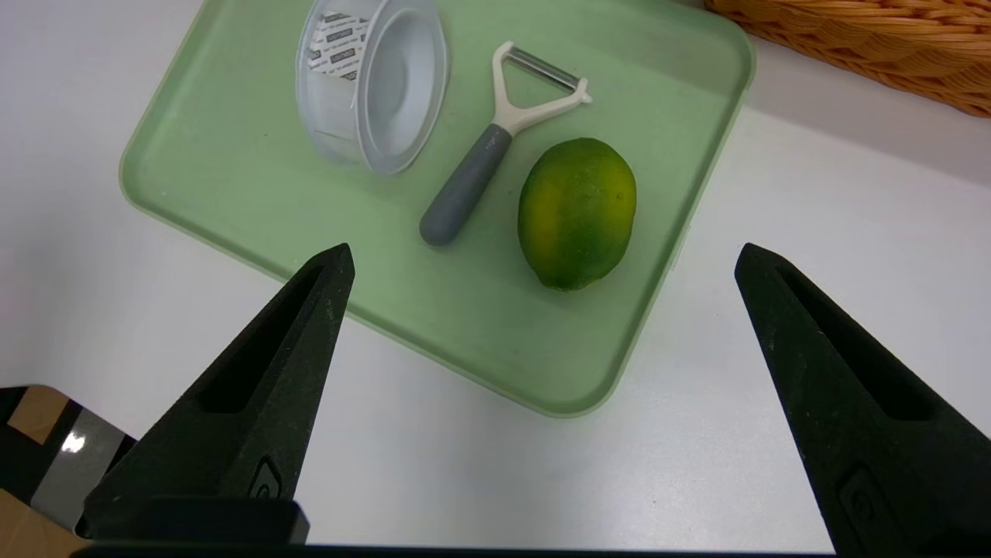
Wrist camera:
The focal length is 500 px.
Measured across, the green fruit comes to 2.4 inches.
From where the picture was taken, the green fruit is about 10.0 inches away.
